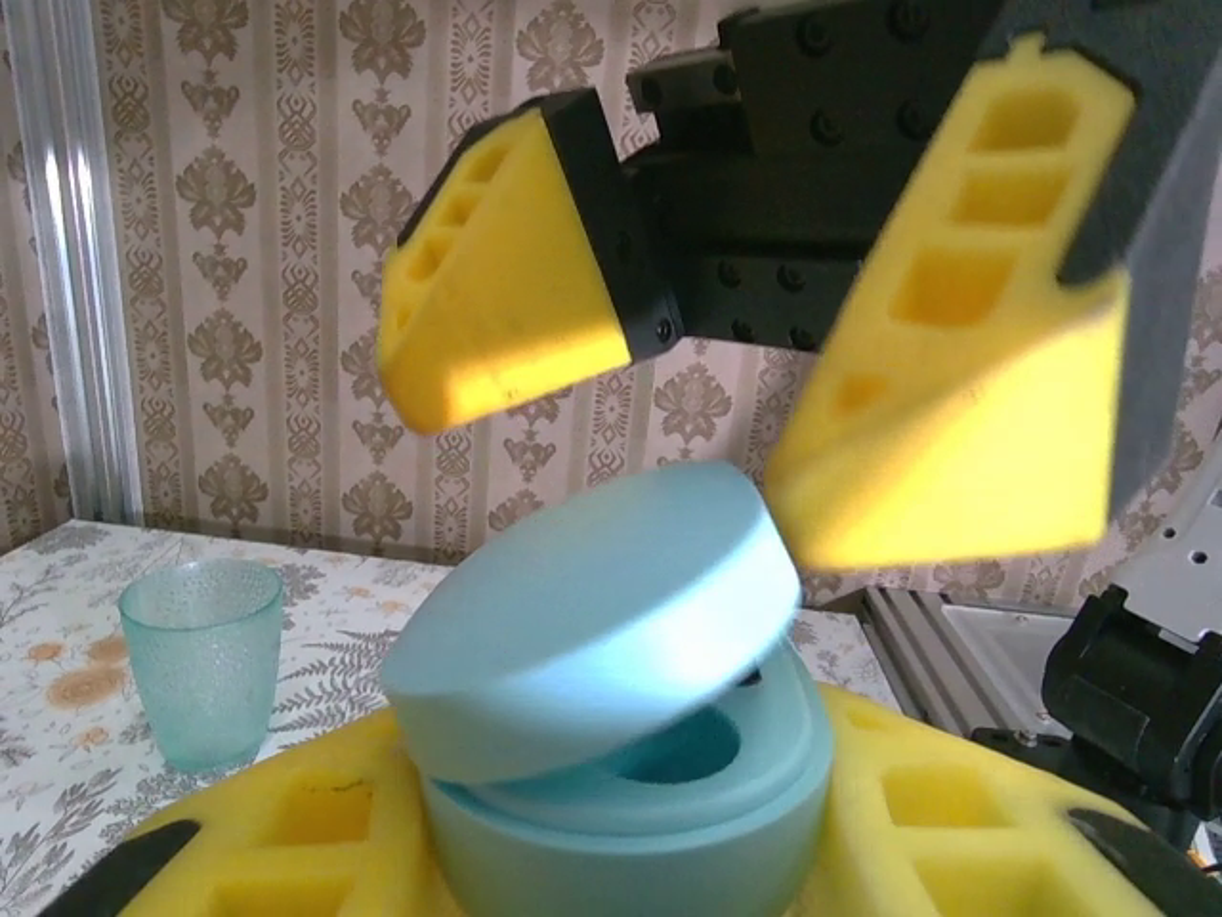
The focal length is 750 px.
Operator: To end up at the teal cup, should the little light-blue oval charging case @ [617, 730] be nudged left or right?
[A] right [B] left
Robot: B
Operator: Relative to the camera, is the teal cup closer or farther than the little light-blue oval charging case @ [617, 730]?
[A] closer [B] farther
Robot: B
